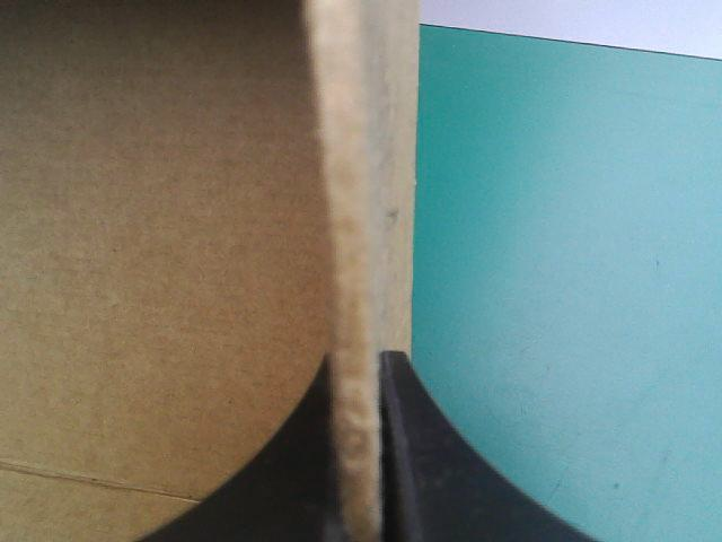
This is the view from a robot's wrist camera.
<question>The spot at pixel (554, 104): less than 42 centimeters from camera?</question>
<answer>No.</answer>
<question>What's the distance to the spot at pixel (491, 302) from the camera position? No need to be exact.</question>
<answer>47 centimeters.</answer>
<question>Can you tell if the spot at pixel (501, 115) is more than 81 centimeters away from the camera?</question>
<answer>No.</answer>
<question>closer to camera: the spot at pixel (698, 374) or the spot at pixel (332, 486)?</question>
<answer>The spot at pixel (332, 486).</answer>
